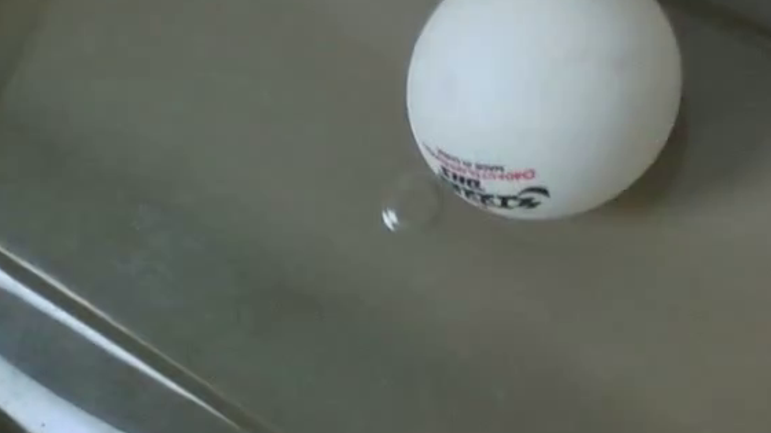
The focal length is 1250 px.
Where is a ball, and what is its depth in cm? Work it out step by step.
Position in the image: (547, 70)
Edges: (406, 85), (680, 85)
Apparent size = 680 - 406 = 274 px
Real size ≈ 3.7 cm
Distance = focal length × real size / apparent size = 1250 × 3.7 / 274 = 16.9 cm
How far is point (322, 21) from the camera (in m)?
0.220
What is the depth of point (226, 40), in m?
0.227
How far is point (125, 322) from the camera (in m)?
0.231
